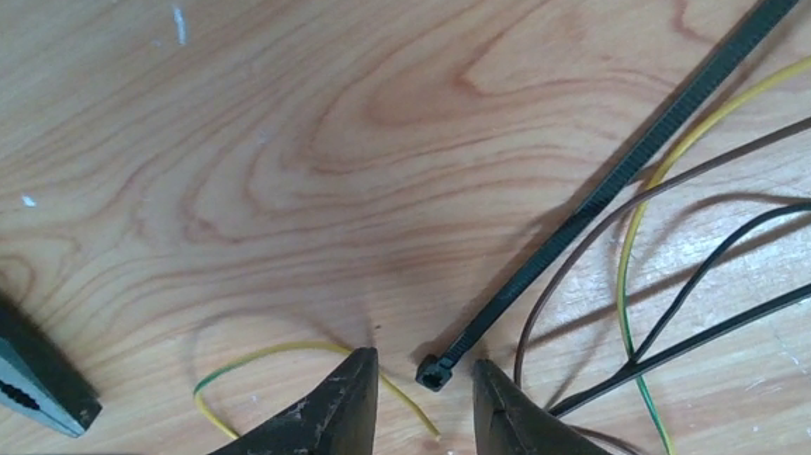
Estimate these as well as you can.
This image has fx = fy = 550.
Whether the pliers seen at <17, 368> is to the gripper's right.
nope
